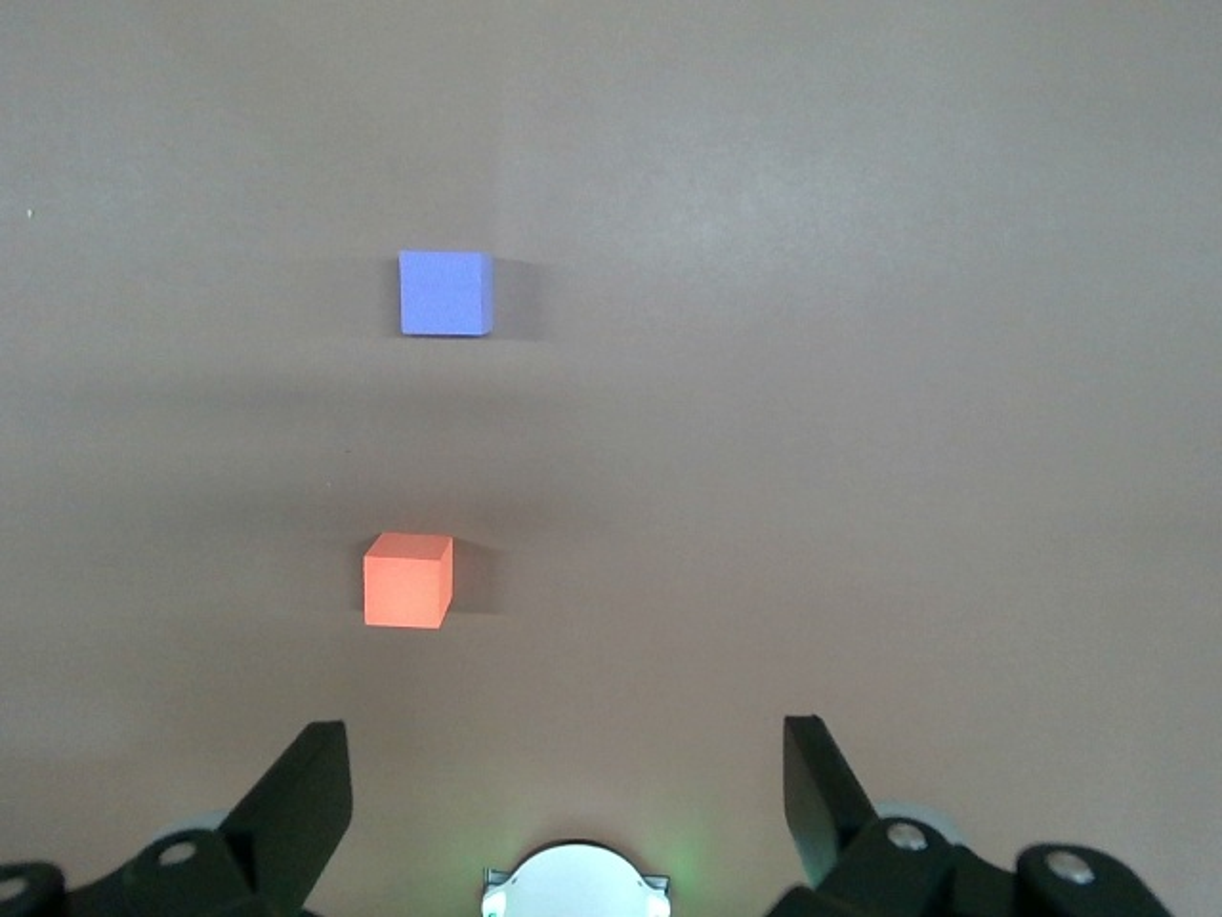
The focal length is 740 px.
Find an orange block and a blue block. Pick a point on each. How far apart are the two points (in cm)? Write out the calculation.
Orange block: at (409, 568), depth ≈ 60.4 cm
Blue block: at (443, 285), depth ≈ 54.6 cm
Gap across the image ≈ 22.1 cm
Depth gap = 60.4 - 54.6 = 5.8 cm
Total distance = √(gap across the image² + depth gap²) = √(22.1² + 5.8²) = 22.8 cm
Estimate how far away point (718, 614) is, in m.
0.680
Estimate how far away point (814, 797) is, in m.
0.125
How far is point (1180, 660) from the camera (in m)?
0.700
